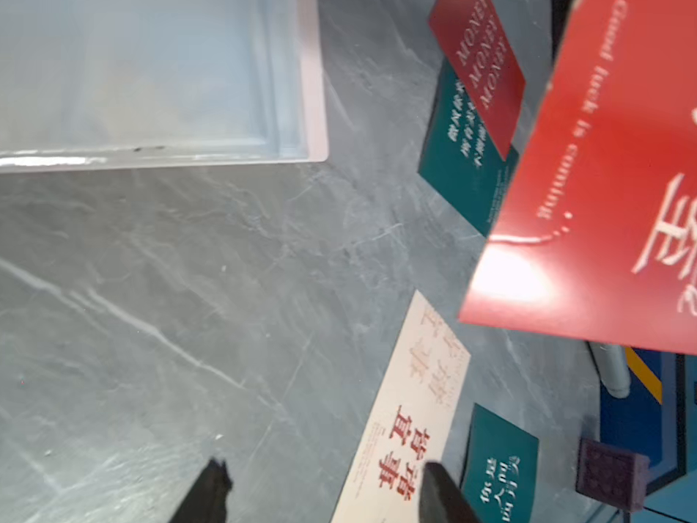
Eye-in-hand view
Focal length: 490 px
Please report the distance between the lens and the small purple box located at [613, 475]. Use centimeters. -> 56.3 cm
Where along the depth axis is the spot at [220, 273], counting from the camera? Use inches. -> 8.6 in
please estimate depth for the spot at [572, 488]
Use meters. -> 0.575 m
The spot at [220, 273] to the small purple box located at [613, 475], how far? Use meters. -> 0.525 m
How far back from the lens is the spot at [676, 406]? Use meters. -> 0.668 m
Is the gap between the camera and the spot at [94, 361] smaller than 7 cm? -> No
